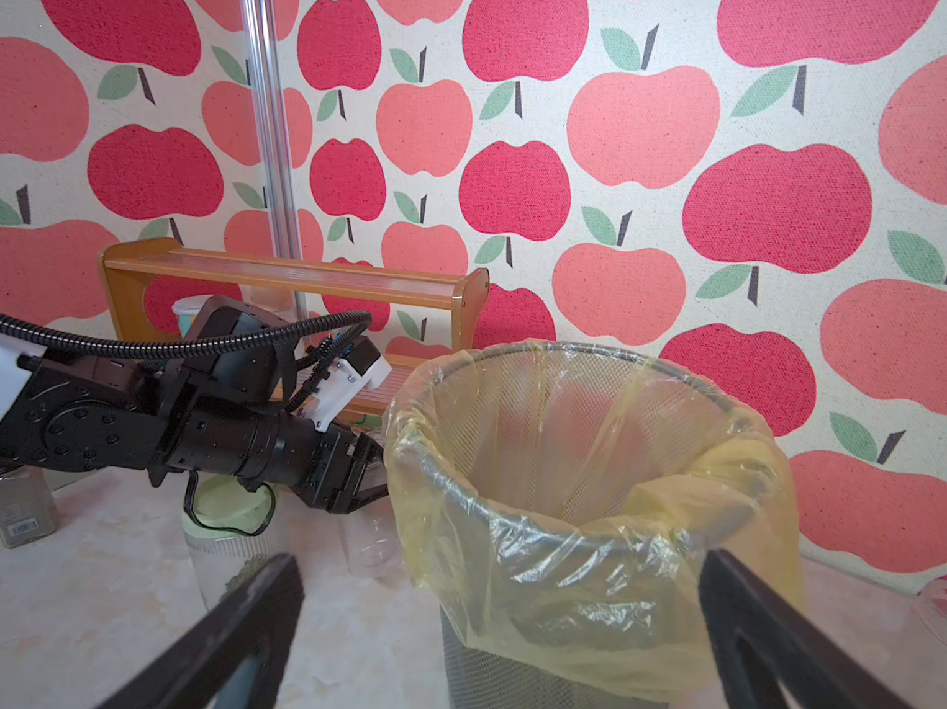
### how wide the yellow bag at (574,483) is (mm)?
around 218mm

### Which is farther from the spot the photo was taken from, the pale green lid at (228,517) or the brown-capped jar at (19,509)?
the brown-capped jar

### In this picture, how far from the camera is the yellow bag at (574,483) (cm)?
around 41.8cm

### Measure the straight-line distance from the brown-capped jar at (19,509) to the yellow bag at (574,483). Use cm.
around 64.3cm

